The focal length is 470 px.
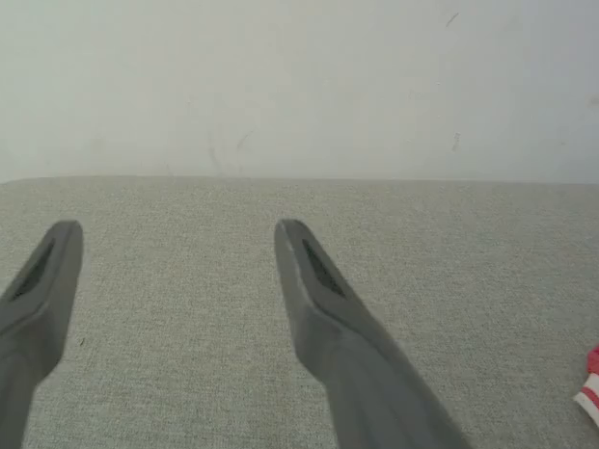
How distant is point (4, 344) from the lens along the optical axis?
0.066 metres

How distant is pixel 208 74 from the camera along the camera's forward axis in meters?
0.480

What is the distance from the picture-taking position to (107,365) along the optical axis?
0.259 metres

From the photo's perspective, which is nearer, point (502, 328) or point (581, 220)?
point (502, 328)

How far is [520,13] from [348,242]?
294mm

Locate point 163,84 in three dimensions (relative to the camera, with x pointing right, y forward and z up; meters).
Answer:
(-0.145, 0.483, 0.151)

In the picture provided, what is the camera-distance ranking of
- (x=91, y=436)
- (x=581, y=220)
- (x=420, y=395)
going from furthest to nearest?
(x=581, y=220) > (x=91, y=436) > (x=420, y=395)

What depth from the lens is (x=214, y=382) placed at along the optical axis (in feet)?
0.827

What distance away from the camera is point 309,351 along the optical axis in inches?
3.64

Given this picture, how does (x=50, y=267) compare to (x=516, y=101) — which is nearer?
(x=50, y=267)

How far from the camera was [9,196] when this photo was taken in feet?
1.352

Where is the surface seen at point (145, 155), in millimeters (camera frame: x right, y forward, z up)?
(-182, 535, 80)

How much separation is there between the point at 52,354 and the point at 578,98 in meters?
0.573

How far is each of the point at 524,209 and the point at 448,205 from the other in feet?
0.171

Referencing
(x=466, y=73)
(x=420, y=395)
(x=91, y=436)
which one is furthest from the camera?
(x=466, y=73)

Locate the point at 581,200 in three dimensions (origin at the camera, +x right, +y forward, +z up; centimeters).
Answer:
(20.7, 39.9, 2.0)

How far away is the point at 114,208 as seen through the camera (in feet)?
1.281

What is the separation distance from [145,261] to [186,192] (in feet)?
0.315

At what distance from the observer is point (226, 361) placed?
0.263 meters

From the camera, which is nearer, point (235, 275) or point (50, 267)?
point (50, 267)

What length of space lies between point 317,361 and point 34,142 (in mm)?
545

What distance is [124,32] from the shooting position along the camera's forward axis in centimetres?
44.6
